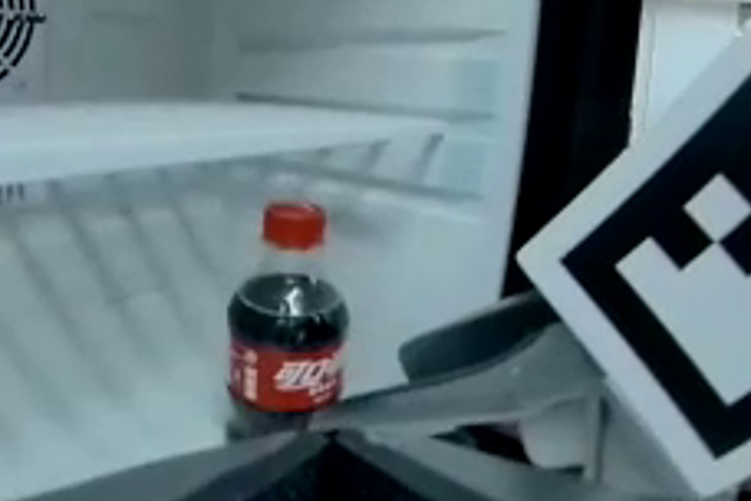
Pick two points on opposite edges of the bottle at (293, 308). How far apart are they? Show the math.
True size: about 5.7 cm
Endpoints: (228, 308), (347, 308)
Size in pixels = 347 - 228 = 119 px
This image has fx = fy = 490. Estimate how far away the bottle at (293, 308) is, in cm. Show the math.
Distance from the camera = focal length * true size / size in pixels = 490 * 5.7 / 119 = 23.5 cm
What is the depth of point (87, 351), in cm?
28.9
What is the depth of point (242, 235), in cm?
34.2
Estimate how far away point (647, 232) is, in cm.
8.9
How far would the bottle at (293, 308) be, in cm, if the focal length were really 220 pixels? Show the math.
Distance from the camera = focal length * true size / size in pixels = 220 * 5.7 / 119 = 10.5 cm
